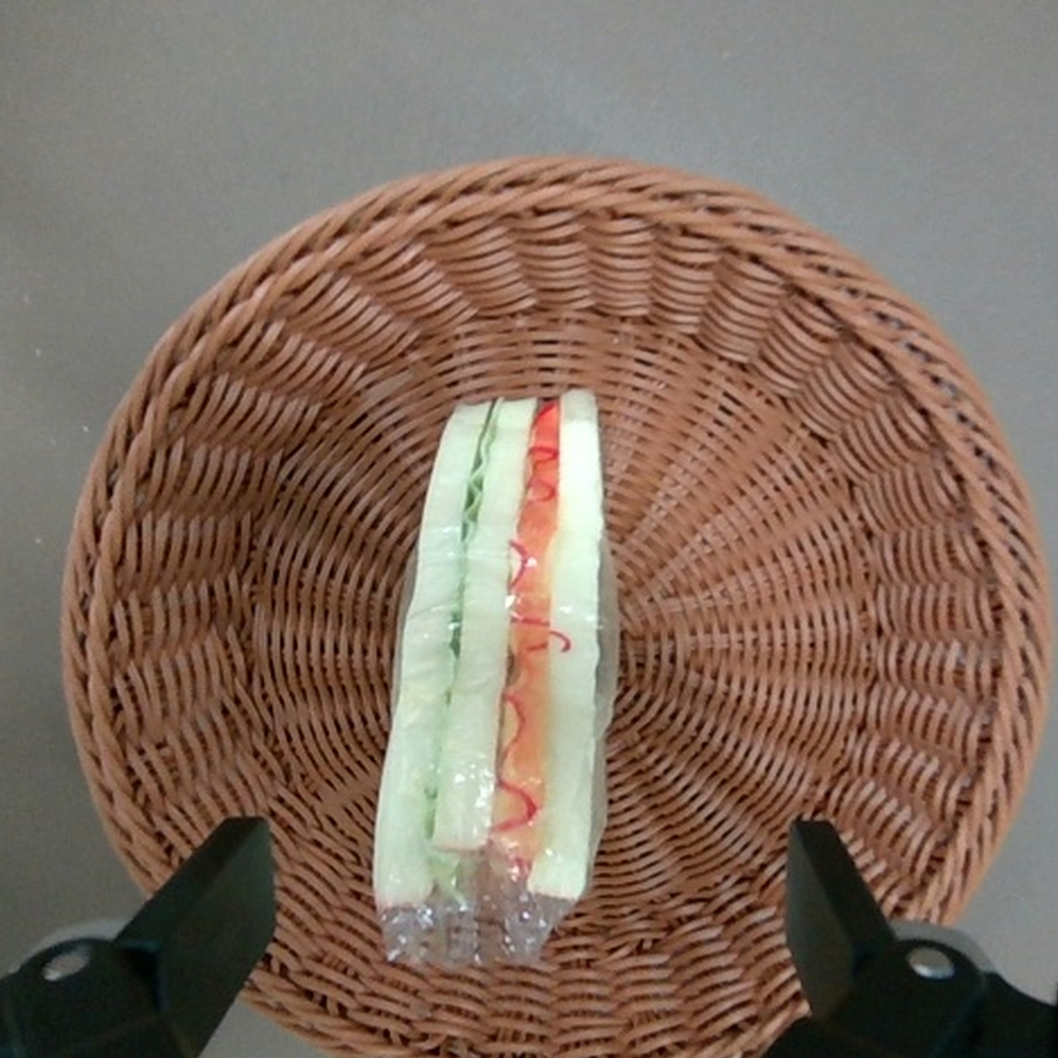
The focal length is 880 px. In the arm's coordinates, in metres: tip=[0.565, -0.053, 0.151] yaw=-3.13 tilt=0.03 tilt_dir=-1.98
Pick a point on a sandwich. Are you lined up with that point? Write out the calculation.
Sandwich: at (506, 677)
Going straight down, the gripper lands at: (546, 756)
Offset right in the image ~ -0.011 m
Offset up in the image ~ 0.015 m
Image right, in the arm's axes = (cos(yaw), sin(yaw)) = (cos(-3.13), sin(-3.13)) = (-1.000, -0.012)
Image up, in the arm's axes = (-sin(yaw), cos(yaw)) = (0.012, -1.000)
Move = offset right * image right + offset up * image up = -0.011 * (-1.000, -0.012) + 0.015 * (0.012, -1.000) = (0.011, -0.015) m
Goal = tip + move = (0.565, -0.053) + (0.011, -0.015) = (0.576, -0.068) m
Length of the move = sqrt(0.011**2 + (-0.015)**2) = 0.019 m
Lined up (within 0.02 m)? 0.019 < 0.02, so yes
